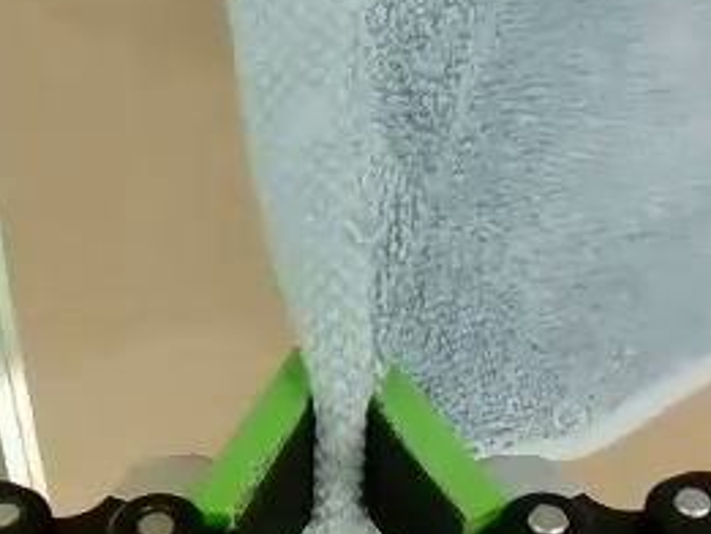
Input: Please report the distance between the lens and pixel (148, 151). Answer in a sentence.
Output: The camera is separated from pixel (148, 151) by 0.242 metres.
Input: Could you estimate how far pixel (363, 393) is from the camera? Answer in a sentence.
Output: From the look of it, pixel (363, 393) is 0.142 metres from the camera.
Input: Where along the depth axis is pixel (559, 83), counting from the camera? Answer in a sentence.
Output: The range from the camera to pixel (559, 83) is 0.208 metres.
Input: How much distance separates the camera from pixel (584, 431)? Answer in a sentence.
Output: The distance from the camera to pixel (584, 431) is 0.245 metres.
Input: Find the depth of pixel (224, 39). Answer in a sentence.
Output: From the look of it, pixel (224, 39) is 0.228 metres from the camera.
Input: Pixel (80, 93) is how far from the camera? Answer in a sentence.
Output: The scene depth at pixel (80, 93) is 0.236 metres.
